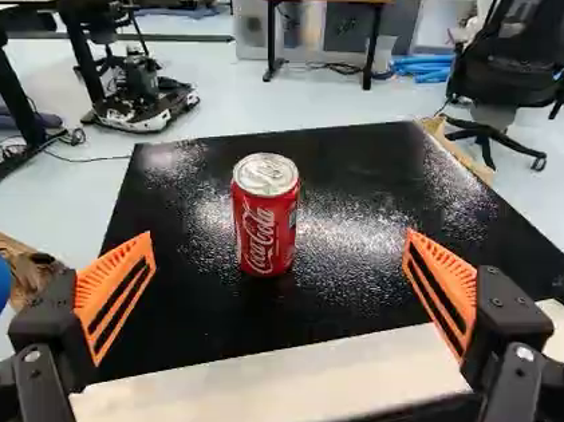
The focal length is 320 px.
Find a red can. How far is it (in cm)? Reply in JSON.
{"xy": [265, 219], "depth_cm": 25.6}
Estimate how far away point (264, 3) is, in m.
3.054
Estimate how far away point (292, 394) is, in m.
0.225
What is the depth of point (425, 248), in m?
0.158
